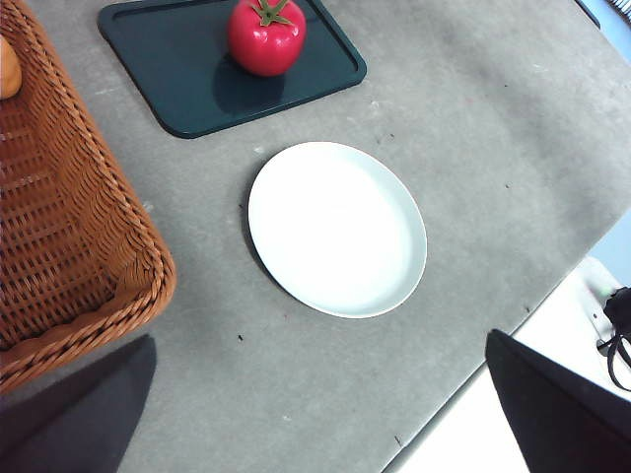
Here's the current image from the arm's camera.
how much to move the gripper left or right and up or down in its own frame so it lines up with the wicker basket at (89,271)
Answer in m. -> 0.179 m left and 0.073 m down.
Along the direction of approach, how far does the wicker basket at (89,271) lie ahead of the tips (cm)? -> 20.6 cm.
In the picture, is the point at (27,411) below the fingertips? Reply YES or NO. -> YES.
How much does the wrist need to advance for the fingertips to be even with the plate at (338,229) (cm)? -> 31.7 cm.
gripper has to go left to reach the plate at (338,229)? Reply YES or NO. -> NO.
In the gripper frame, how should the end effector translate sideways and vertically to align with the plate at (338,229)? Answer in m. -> 0.015 m right and 0.078 m down.
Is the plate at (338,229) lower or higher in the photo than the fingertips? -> Higher.
